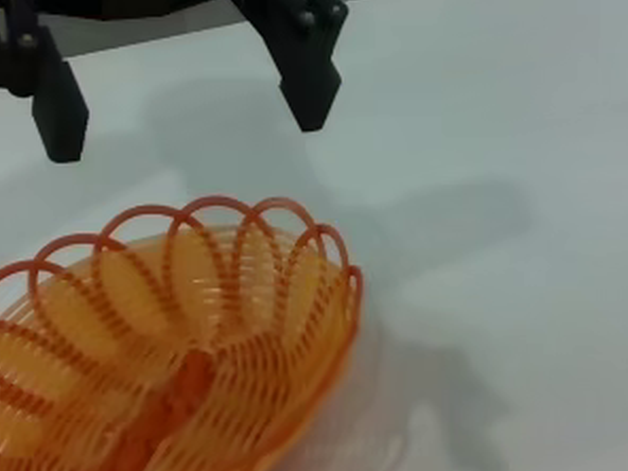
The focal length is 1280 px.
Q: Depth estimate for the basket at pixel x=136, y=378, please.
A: 48.1 cm
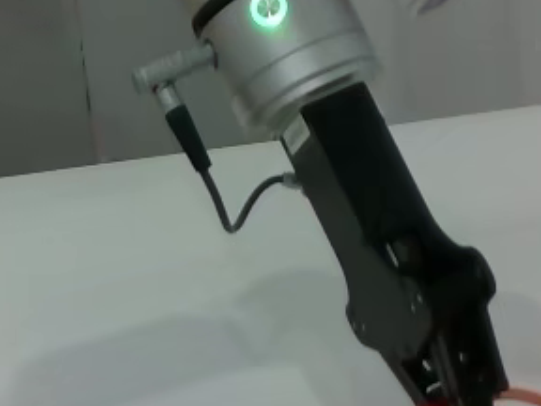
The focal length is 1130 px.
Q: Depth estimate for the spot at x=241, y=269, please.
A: 66.3 cm
